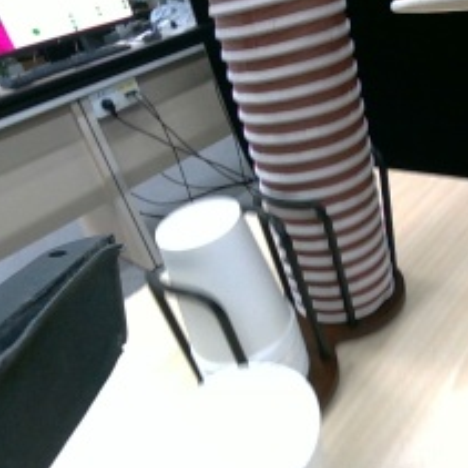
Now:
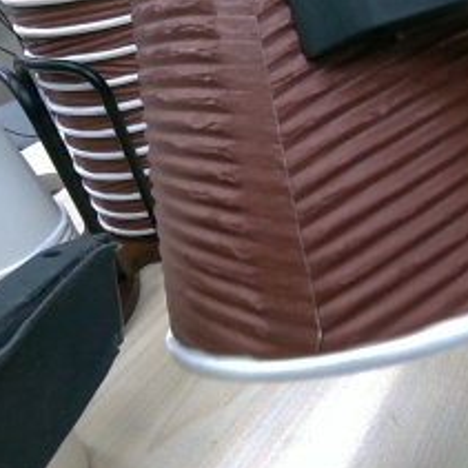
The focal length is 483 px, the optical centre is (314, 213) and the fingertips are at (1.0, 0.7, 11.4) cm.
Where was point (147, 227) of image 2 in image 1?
[342, 311]
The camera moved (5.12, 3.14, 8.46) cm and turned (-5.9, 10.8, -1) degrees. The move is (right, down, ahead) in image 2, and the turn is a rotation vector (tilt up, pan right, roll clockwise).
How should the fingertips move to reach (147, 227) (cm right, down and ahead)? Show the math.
Match in image 1: (342, 311)
Lens distortion: small
Without the rotation = (342, 311) rotated by (5.9, -10.8, 1) degrees = (249, 260)
Parallax in x = 249 - 147 = 102 px
Pixels from centre = 249 - 314 = -65 px
Depth = (focal length × move right - pixels from centre × move ahead) / parallax = (483 × 5.12 - (-65) × 8.46) / 102 = (2472.96 - (-549.9)) / 102 = 3022.86 / 102 = 29.6 cm
Right of the camera = (x - centre x) × depth / focal length = (147 - 314) × 29.6 / 483 = -10.2 cm
Down from the camera = (y - centre y) × depth / focal length = (227 - 213) × 29.6 / 483 = 0.9 cm
Offset = (right, down, depth) - fingertips = (-10.2, 0.9, 29.6) - (1.0, 0.7, 11.4) = (-11.2, 0.2, 18.2) cm
Would the fingertips close on that exact spot? no
